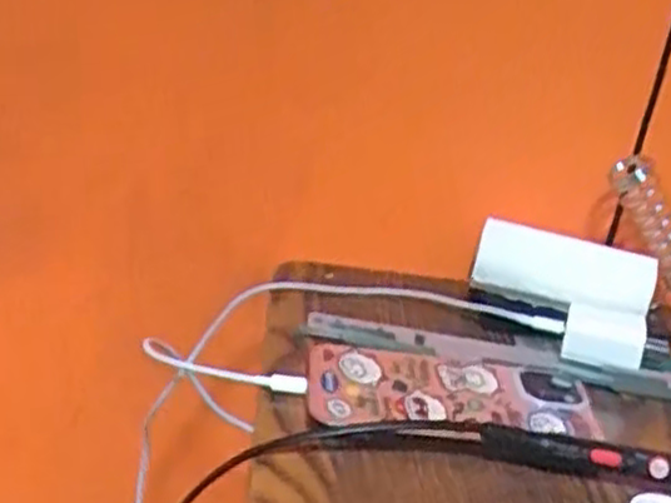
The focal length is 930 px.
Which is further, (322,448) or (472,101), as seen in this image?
(472,101)

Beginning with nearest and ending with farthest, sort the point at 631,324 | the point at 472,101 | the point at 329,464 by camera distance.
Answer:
the point at 329,464
the point at 631,324
the point at 472,101

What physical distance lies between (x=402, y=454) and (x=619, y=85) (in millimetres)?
276

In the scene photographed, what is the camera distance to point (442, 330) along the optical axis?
50.8 centimetres

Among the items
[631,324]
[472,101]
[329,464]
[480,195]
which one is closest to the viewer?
[329,464]

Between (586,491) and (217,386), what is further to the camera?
(217,386)

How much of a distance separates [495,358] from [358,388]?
0.090 m

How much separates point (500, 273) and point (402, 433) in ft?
0.496

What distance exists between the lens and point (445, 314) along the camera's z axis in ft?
1.704

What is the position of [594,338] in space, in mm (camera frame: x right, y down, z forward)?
(134, 45, 482)

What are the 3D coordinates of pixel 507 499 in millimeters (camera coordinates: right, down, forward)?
(77, 112, 416)

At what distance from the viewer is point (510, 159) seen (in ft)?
1.970

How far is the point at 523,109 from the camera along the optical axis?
0.566 m

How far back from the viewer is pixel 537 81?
1.800 feet

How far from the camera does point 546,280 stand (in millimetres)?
521

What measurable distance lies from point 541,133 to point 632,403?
186mm

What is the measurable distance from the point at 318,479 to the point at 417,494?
0.148ft

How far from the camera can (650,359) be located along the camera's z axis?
48.7cm

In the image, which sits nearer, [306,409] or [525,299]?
[306,409]

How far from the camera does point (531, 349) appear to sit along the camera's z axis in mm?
501

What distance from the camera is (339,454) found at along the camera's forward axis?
0.416 meters

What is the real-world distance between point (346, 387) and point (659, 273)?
20.9cm

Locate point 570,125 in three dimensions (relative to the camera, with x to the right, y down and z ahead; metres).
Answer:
(0.147, -0.079, 0.581)
